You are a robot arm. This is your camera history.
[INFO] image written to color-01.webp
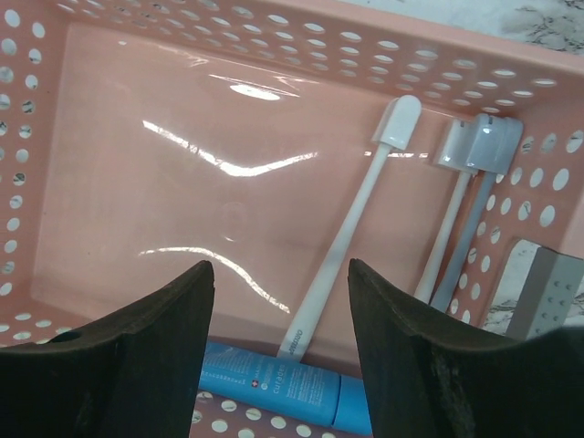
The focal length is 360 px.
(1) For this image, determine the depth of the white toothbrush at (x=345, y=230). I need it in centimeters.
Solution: 20.5 centimeters
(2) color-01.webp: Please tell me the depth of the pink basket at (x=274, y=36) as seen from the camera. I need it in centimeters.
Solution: 16.1 centimeters
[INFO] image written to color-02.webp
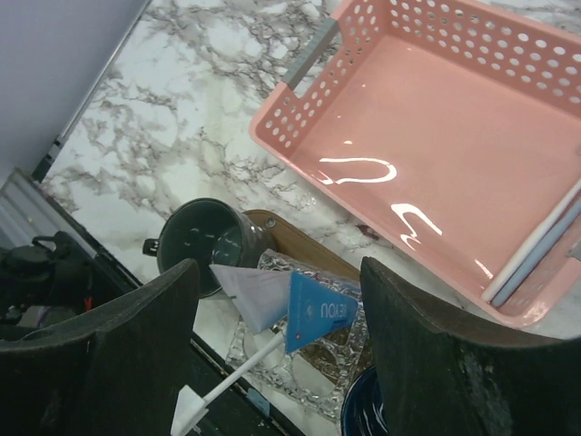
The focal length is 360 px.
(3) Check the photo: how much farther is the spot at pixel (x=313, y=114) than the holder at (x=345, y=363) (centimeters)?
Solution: 15.8 centimeters
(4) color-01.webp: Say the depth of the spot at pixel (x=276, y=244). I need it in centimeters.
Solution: 22.4 centimeters
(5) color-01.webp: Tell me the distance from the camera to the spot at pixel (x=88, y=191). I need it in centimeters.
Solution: 23.6 centimeters
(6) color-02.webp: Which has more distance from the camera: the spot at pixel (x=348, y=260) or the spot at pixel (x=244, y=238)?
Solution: the spot at pixel (x=348, y=260)
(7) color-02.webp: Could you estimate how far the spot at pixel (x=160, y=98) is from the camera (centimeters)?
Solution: 53.6 centimeters
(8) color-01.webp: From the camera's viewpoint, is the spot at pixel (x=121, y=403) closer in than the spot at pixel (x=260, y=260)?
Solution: yes
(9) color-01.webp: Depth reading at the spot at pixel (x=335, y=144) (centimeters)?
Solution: 21.0 centimeters
